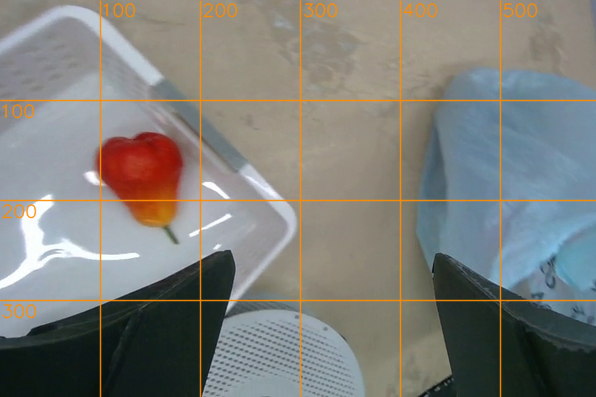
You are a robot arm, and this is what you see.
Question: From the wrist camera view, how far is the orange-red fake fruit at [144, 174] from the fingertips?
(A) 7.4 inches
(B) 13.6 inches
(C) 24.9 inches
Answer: A

